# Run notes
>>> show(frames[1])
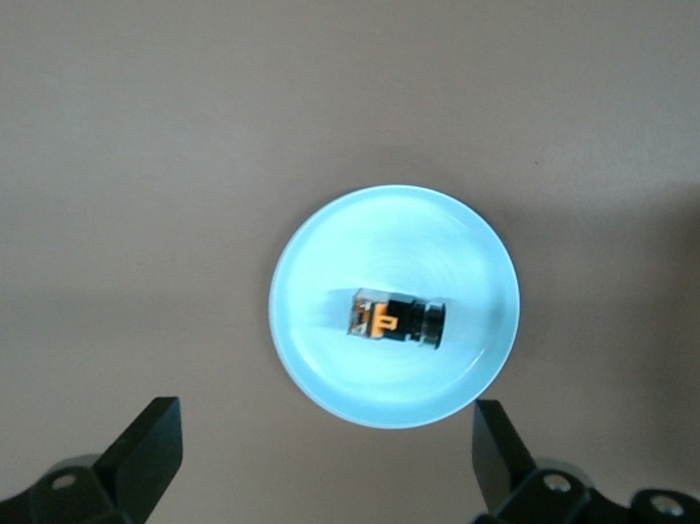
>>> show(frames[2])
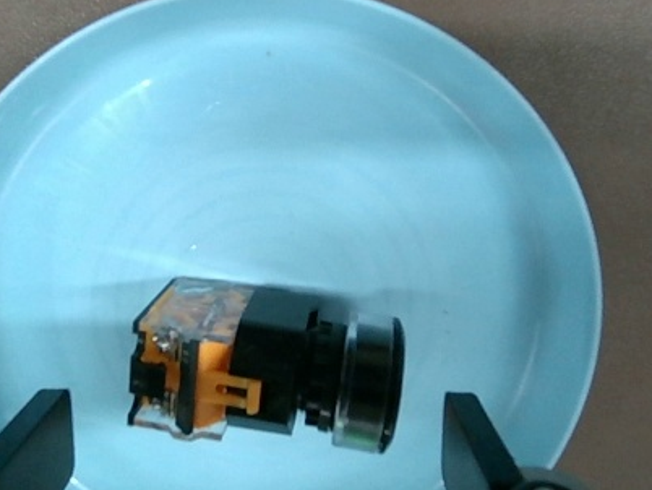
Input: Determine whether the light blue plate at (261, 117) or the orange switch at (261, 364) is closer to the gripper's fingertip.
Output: The orange switch.
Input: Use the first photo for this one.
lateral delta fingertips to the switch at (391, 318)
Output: Right 34mm.
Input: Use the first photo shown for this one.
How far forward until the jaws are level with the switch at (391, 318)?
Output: 187mm.
